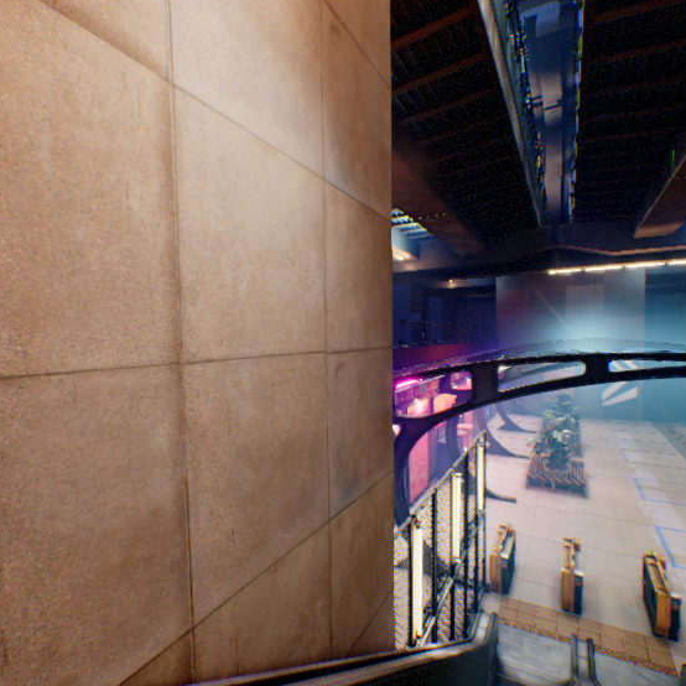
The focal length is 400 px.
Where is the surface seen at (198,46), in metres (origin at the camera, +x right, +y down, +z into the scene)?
(-0.81, -1.67, 2.35)

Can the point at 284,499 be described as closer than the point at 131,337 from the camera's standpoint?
No

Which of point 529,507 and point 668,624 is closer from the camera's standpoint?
point 668,624

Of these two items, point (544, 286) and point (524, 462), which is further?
point (544, 286)

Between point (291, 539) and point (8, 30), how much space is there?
10.5 feet

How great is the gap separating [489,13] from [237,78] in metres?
11.7

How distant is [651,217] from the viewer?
2103cm

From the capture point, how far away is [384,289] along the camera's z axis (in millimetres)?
4601

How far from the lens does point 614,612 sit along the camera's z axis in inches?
405

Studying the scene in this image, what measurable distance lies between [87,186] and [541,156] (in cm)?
4480

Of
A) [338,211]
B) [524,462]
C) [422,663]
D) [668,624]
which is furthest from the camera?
[524,462]

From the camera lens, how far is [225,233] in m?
2.51

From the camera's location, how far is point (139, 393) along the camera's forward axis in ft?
6.56

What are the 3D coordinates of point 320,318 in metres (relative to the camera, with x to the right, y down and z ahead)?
(-0.19, -0.20, 3.42)

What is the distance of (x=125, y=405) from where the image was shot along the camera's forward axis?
6.36ft

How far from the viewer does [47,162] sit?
1.69 meters

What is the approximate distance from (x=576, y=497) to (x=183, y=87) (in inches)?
843

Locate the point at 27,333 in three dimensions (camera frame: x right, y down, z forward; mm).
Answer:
(-1234, -32, 1609)

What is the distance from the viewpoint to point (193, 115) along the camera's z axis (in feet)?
7.60

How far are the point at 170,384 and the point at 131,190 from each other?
3.21 ft

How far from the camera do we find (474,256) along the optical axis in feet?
100

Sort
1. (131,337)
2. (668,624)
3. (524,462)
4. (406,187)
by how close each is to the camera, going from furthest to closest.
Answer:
(524,462) > (406,187) > (668,624) > (131,337)

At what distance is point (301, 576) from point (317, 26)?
14.9 feet
